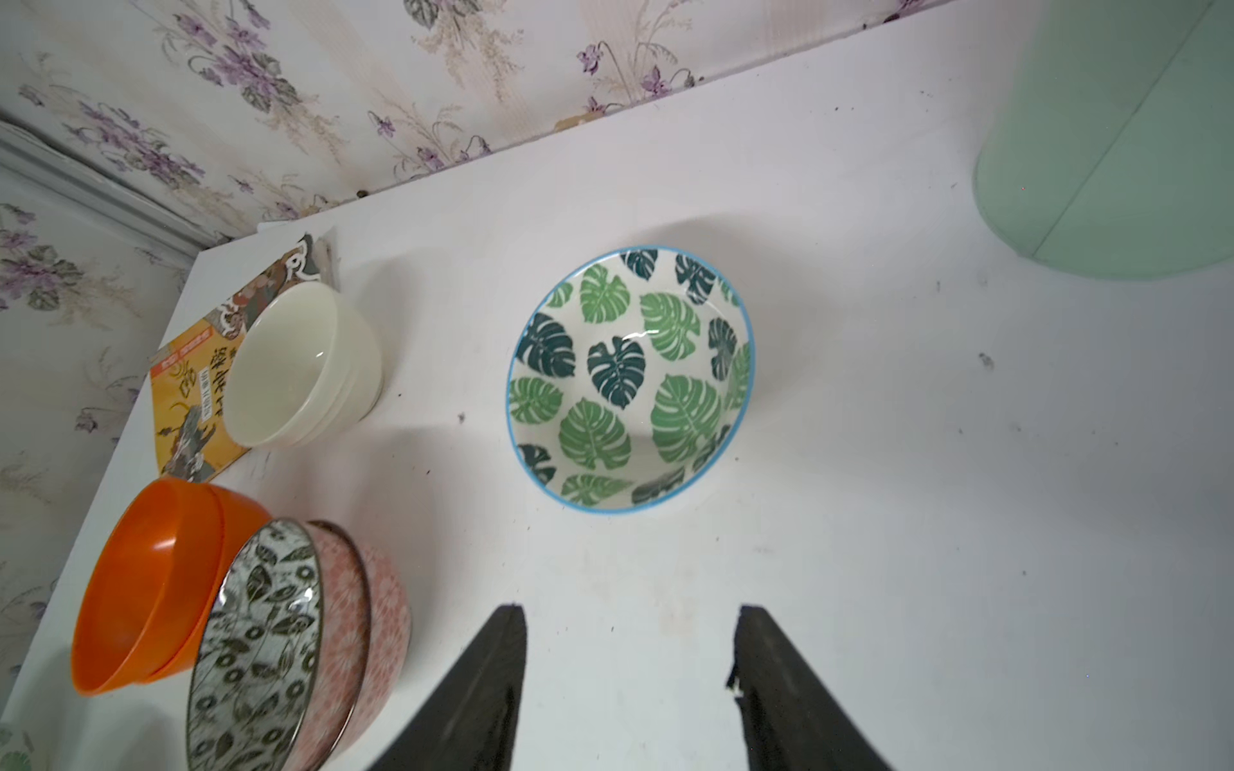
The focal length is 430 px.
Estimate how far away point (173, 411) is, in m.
0.44
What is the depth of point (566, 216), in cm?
32.3
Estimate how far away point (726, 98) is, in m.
0.30
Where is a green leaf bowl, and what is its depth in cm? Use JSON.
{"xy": [632, 380], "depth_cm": 24.8}
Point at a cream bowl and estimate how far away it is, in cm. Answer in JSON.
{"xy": [300, 363], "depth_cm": 34.7}
